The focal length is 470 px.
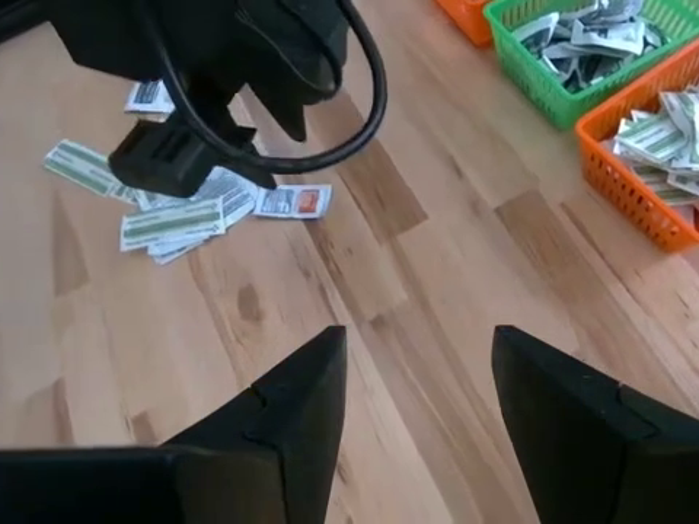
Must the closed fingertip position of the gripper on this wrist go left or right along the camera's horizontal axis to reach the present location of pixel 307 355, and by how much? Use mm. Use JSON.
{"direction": "left", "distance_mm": 25}

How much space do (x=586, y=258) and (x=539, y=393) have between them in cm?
28.0

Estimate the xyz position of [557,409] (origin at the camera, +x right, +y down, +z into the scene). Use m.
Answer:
(0.033, 0.024, 0.073)

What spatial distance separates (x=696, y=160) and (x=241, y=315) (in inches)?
12.73

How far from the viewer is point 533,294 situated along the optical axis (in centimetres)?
32.1

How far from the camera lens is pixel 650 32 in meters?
0.35

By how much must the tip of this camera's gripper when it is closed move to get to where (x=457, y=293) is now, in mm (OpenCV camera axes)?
(60, 4, 226)

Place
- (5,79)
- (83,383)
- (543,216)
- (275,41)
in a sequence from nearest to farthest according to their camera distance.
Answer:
(275,41)
(543,216)
(83,383)
(5,79)

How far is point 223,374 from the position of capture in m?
0.35

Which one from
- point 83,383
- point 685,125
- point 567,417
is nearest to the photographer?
point 567,417

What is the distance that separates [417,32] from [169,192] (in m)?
0.30

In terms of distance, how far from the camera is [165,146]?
10.15 inches

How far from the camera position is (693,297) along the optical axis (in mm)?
296

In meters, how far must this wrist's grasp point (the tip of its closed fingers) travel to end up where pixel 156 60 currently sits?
0.15

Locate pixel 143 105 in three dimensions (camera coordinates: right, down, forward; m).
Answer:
(-0.200, -0.153, 0.470)

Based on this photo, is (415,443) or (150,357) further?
(150,357)

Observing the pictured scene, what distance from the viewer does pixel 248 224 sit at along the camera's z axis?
0.39m

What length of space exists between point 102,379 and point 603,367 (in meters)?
0.36

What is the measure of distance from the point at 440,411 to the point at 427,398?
0.039 feet

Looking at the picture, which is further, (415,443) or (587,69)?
(587,69)

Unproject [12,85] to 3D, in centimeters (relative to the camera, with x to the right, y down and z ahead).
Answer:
(-36.0, -18.9, 52.4)

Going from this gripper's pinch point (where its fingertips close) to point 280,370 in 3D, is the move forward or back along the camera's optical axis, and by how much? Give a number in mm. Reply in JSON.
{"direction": "back", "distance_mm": 27}

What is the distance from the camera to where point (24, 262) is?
0.43 metres

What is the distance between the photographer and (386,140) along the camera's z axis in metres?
0.40

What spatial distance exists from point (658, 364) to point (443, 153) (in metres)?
0.22

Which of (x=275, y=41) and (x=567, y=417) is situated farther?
(x=275, y=41)

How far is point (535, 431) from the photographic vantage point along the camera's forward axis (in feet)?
0.27
